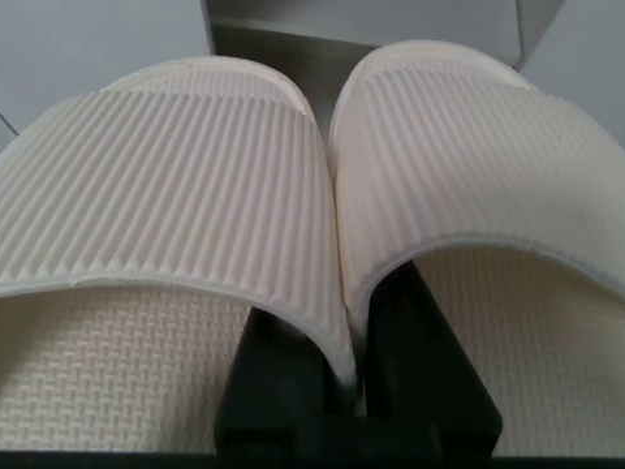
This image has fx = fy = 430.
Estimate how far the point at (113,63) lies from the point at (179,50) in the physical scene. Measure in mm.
67 millimetres.
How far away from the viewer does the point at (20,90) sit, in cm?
40.1 centimetres.
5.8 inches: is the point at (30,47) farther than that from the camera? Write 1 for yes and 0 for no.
1
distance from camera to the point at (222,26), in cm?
38.6 centimetres.
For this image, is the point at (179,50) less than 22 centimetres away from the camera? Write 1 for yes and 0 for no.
0
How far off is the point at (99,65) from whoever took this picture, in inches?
14.0 inches.
